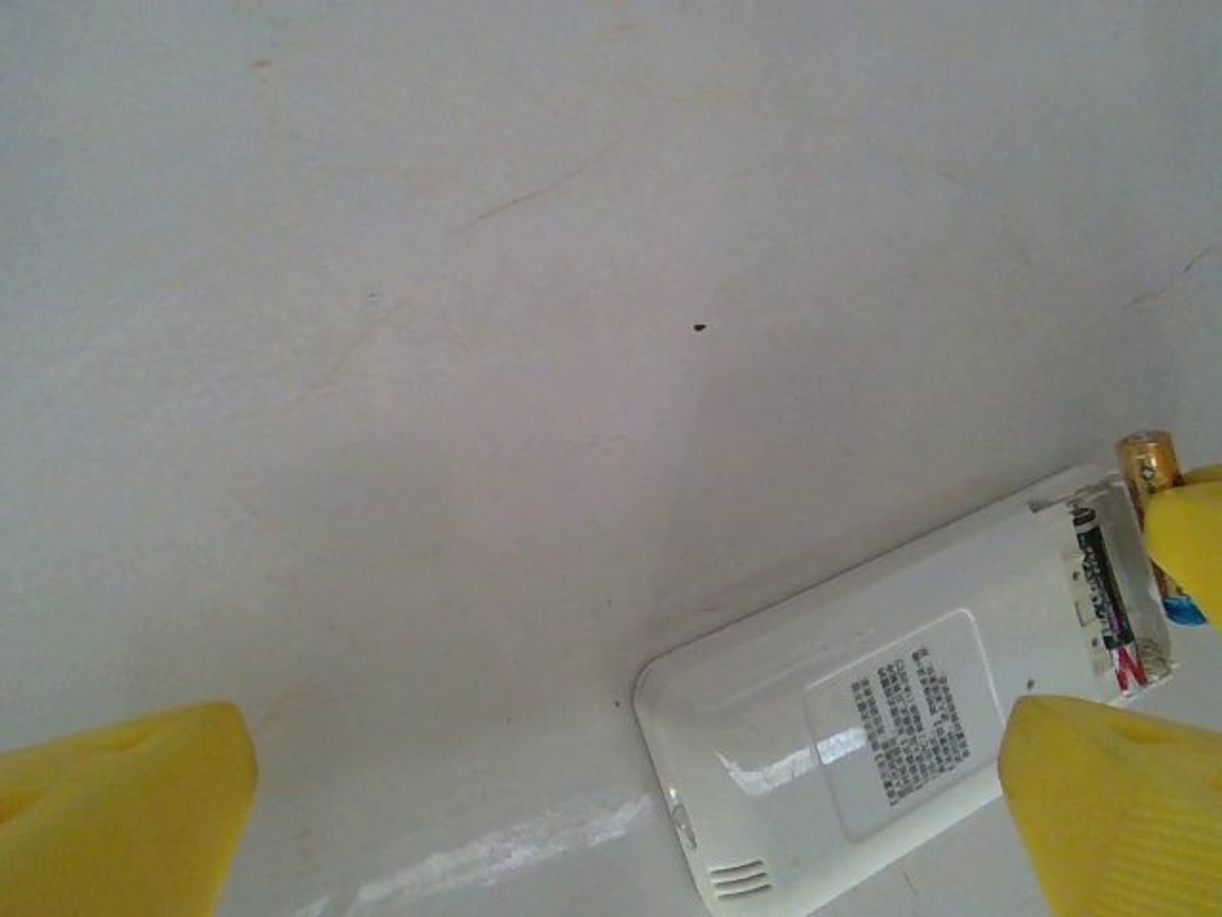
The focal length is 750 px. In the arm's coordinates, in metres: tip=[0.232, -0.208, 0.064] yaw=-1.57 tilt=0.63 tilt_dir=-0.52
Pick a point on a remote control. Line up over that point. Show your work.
Remote control: at (860, 726)
Where the gripper would land: (535, 669)
Gap right in the image ≈ 0.058 m
Gap up in the image ≈ -0.012 m
Image right, in the arm's axes = (cos(yaw), sin(yaw)) = (cos(-1.57), sin(-1.57)) = (0.001, -1.000)
Image up, in the arm's axes = (-sin(yaw), cos(yaw)) = (1.000, 0.001)
Move = gap right × image right + gap up × image up = 0.058 × (0.001, -1.000) + (-0.012) × (1.000, 0.001) = (-0.012, -0.058) m
Goal = tip + move = (0.232, -0.208) + (-0.012, -0.058) = (0.220, -0.266) m
Length of the move = √((-0.012)² + (-0.058)²) = 0.059 m
Lined up before moving (within 0.02 m)? 0.059 ≥ 0.02, so no
